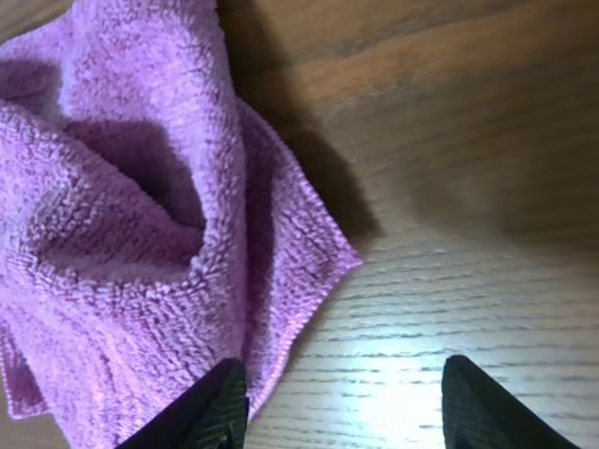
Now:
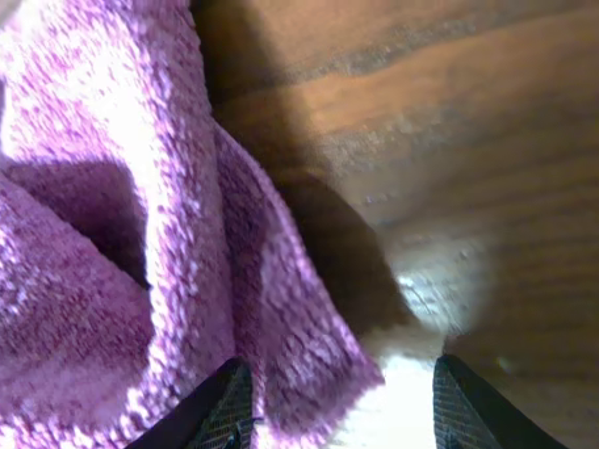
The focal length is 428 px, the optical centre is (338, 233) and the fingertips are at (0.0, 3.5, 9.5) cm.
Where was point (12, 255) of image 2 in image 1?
[84, 183]
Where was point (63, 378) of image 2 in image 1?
[130, 268]
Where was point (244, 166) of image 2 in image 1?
[256, 124]
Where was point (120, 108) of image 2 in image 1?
[165, 79]
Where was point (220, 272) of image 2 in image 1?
[244, 195]
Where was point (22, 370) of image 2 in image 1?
[97, 263]
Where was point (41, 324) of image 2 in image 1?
[106, 234]
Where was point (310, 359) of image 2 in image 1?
[310, 244]
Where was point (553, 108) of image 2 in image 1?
[462, 77]
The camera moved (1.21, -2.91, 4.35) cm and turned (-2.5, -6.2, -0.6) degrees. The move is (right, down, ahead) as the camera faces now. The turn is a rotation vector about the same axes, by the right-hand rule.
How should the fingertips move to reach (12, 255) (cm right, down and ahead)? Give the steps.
Match in image 1: (84, 183)
Lens distortion: small
Without the rotation = (84, 183) rotated by (2.5, 6.2, 0.6) degrees = (142, 165)
Shift in x = 142 - 12 = 130 px
Pixels from centre = 142 - 338 = -196 px
Depth = (focal length * move right - pixels from centre * move ahead) / shift = (428 * 1.21 - (-196) * 4.35) / 130 = (517.88 - (-852.6)) / 130 = 1370.48 / 130 = 10.5 cm
Right of the camera = (x - centre x) * depth / focal length = (12 - 338) * 10.5 / 428 = -8.0 cm
Down from the camera = (y - centre y) * depth / focal length = (255 - 233) * 10.5 / 428 = 0.5 cm
Offset = (right, down, depth) - fingertips = (-8.0, 0.5, 10.5) - (0.0, 3.5, 9.5) = (-8.0, -3.0, 1.0) cm
Would the fingertips close on that exact spot? no
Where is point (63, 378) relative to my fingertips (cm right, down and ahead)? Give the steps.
Match in image 1: (130, 268)
Lens distortion: small
Without the rotation = (130, 268) rotated by (2.5, 6.2, 0.6) degrees = (185, 246)
Shift in y = 246 - 378 = -132 px
Pixels from centre = 246 - 233 = 13 px
Depth = (focal length * move down - pixels from centre * move ahead) / shift = (428 * (-2.91) - 13 * 4.35) / (-132) = (-1245.48 - 56.55) / (-132) = -1302.03 / (-132) = 9.9 cm
Right of the camera = (x - centre x) * depth / focal length = (63 - 338) * 9.9 / 428 = -6.4 cm
Down from the camera = (y - centre y) * depth / focal length = (378 - 233) * 9.9 / 428 = 3.4 cm
Offset = (right, down, depth) - fingertips = (-6.4, 3.4, 9.9) - (0.0, 3.5, 9.5) = (-6.4, -0.1, 0.4) cm
Would the fingertips close on that exact spot? no
